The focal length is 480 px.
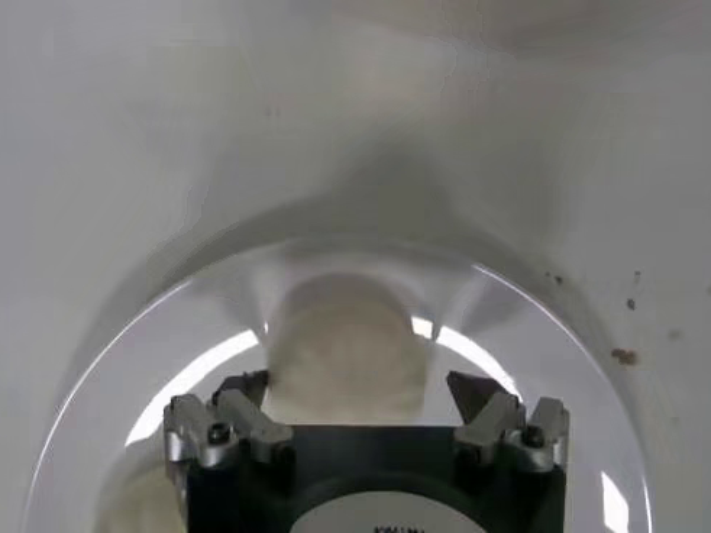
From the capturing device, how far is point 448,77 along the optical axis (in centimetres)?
26.1

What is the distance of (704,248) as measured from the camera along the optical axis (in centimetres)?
27.6

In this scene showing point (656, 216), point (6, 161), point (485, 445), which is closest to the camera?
point (485, 445)

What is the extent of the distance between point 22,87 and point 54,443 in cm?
18.0

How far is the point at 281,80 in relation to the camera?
0.831 feet

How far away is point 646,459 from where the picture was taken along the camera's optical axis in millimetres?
275

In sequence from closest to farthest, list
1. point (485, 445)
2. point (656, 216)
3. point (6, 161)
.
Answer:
point (485, 445) → point (6, 161) → point (656, 216)

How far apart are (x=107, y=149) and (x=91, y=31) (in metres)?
0.06

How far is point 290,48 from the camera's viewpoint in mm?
253

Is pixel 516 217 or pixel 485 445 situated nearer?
pixel 485 445

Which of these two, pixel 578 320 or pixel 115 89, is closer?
pixel 115 89

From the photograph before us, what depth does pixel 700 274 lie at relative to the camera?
276 mm

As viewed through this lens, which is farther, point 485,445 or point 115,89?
point 115,89

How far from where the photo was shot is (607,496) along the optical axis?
0.26 metres

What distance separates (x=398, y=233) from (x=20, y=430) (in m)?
0.22

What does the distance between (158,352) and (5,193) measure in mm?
117

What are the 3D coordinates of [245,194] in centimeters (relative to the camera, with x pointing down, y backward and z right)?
(-3.8, -25.2, -5.8)

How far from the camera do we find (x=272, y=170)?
25.3cm

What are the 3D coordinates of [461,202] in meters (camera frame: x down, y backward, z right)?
(-0.035, -0.263, 0.057)

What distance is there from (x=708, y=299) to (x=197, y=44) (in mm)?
314

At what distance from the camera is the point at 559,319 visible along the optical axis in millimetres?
248

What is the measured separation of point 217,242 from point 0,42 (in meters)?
0.15

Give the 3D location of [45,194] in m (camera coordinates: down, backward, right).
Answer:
(-0.037, -0.242, -0.161)
